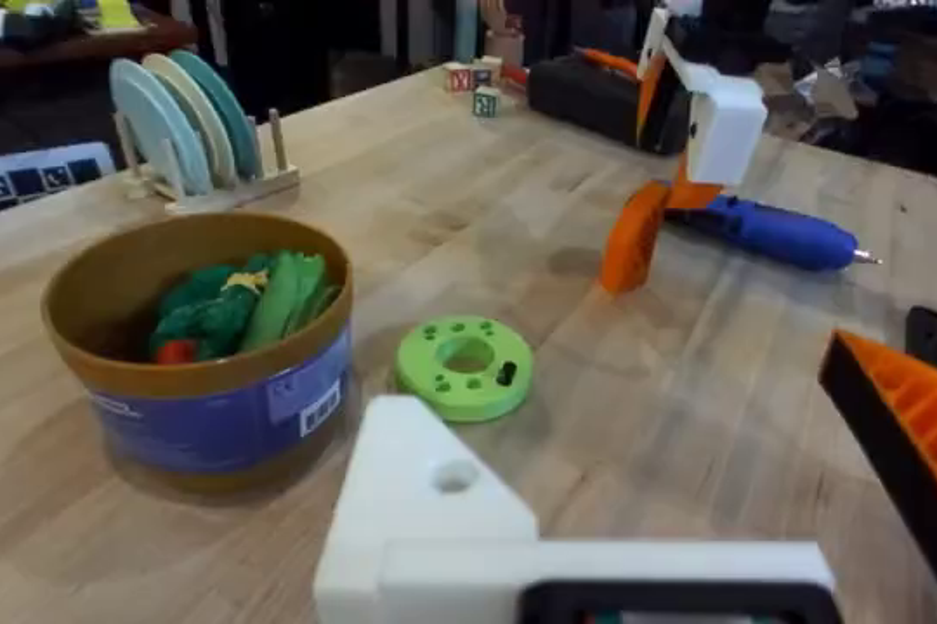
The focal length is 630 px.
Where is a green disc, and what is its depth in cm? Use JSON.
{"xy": [464, 356], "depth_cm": 42.5}
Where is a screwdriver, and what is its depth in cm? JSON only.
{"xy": [792, 236], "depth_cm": 57.0}
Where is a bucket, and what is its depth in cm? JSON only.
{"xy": [221, 422], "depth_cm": 26.5}
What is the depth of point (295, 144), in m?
0.694
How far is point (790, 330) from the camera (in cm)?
50.8
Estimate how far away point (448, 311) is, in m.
0.475
